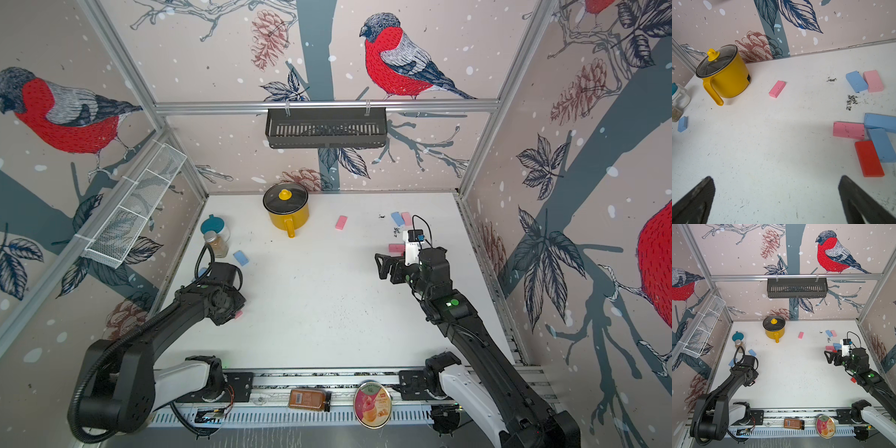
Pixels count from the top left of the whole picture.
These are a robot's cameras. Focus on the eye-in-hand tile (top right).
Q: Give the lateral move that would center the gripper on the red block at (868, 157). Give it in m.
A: Right: 0.173 metres
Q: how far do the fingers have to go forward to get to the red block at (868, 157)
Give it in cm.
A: 11.5 centimetres
